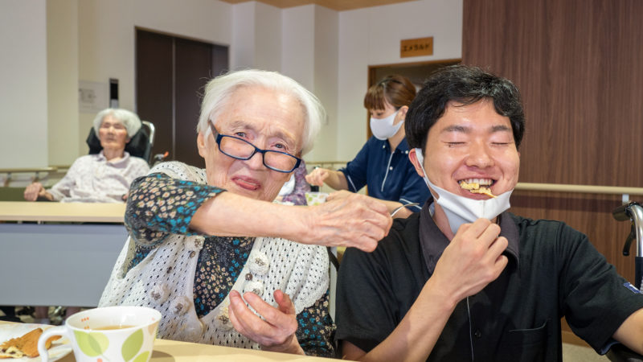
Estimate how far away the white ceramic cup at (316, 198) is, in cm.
297.5
